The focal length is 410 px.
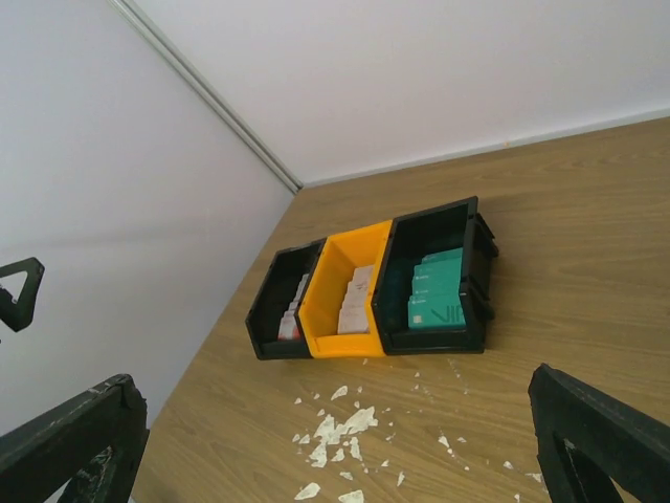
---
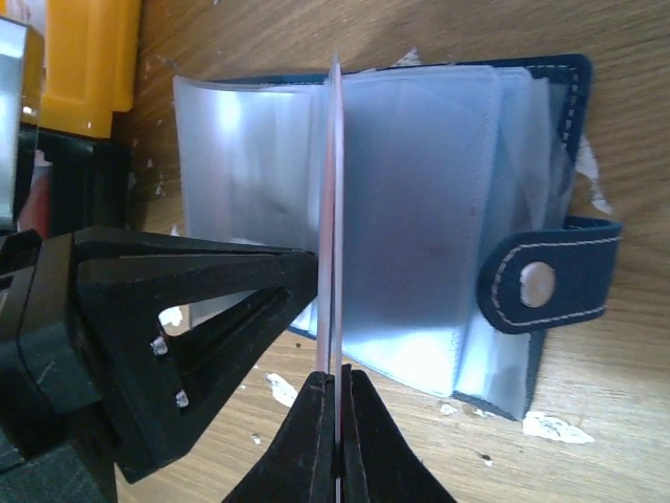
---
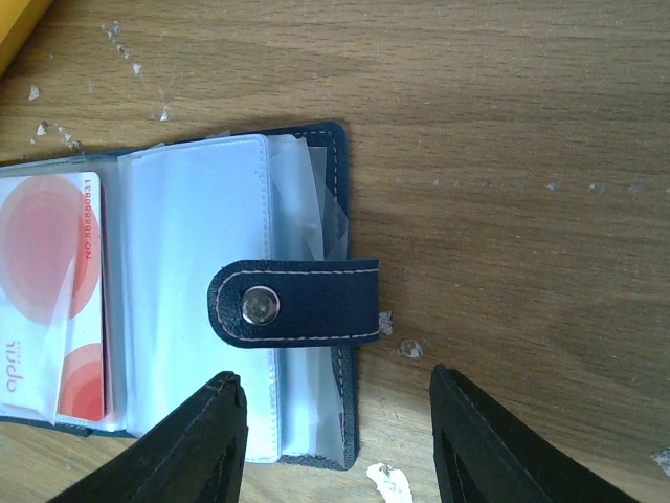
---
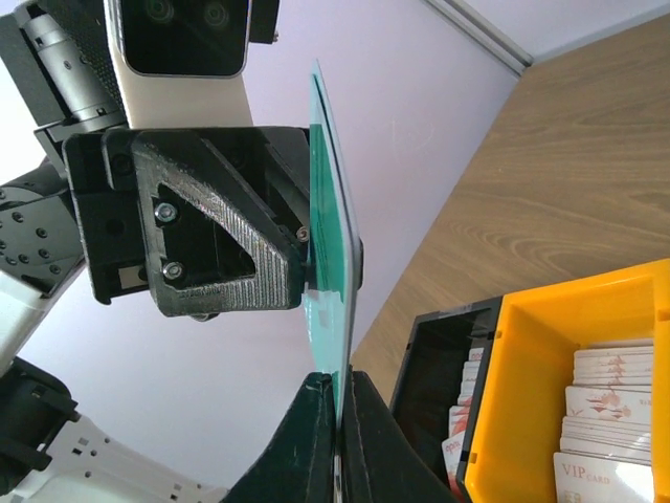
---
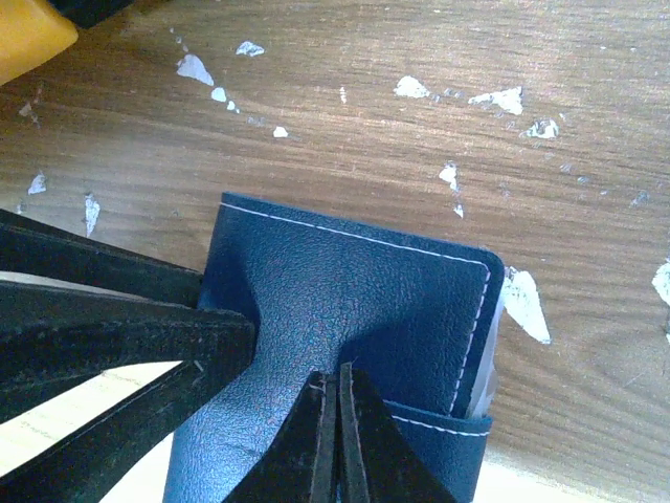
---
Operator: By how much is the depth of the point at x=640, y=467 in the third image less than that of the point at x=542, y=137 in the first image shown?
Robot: 19.9 inches
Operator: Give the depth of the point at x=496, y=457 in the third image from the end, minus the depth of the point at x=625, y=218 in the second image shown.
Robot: -1.7 inches
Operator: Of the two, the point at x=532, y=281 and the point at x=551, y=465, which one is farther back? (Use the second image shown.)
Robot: The point at x=551, y=465
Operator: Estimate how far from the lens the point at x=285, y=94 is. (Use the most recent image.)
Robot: 4.7 inches
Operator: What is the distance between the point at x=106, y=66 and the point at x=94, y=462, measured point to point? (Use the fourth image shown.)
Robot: 14.4 inches
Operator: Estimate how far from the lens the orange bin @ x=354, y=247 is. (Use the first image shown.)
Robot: 24.4 inches
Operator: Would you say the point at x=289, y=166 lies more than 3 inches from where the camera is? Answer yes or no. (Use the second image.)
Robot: Yes
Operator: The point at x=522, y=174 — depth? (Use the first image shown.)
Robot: 22.6 inches
